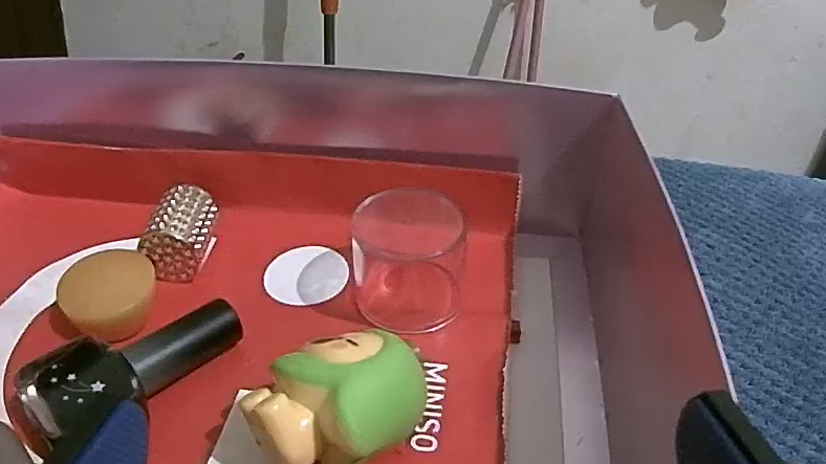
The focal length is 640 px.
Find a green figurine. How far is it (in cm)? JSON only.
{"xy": [341, 401], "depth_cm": 14.9}
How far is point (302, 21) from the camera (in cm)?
128.1
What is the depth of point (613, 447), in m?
0.176
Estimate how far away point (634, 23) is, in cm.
119.9
